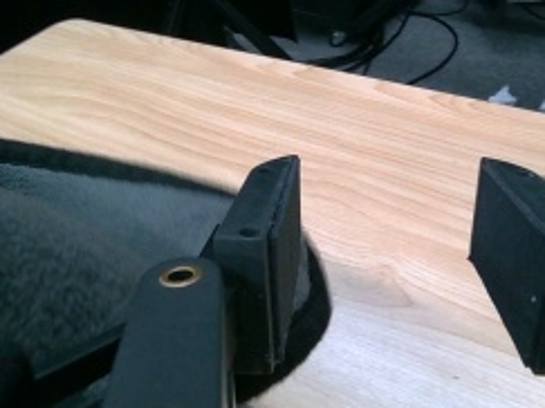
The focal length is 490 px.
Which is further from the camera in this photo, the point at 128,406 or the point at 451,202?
the point at 451,202

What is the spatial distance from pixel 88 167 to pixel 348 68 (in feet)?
4.69

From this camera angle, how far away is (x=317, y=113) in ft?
1.20

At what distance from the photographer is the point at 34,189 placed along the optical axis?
0.658ft

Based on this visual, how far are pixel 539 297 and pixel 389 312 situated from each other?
0.18 metres

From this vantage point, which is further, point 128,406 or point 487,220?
point 487,220

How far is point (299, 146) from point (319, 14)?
1305 millimetres

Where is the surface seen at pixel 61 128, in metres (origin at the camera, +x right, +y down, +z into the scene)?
(-0.170, -0.063, 0.429)

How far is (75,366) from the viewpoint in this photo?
0.228ft

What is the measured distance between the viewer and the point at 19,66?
530 millimetres

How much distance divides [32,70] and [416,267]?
439 mm

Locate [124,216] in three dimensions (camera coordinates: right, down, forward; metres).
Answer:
(-0.052, 0.004, 0.185)

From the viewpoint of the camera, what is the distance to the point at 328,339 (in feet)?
0.79

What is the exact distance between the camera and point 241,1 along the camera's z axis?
145.2 centimetres

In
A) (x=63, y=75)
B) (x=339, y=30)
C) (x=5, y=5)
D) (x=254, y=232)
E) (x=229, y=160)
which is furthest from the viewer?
(x=339, y=30)

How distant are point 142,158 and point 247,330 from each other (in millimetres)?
316

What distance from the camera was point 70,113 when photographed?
44.5cm

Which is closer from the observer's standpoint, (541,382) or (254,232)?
(254,232)

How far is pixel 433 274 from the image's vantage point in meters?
0.25

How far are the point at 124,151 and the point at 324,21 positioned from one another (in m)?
1.30

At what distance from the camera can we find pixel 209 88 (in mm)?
424

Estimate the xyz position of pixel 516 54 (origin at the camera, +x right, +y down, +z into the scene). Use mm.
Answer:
(754, -461, 1388)

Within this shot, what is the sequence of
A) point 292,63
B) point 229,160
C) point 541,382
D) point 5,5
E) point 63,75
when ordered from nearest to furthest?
1. point 541,382
2. point 229,160
3. point 292,63
4. point 63,75
5. point 5,5
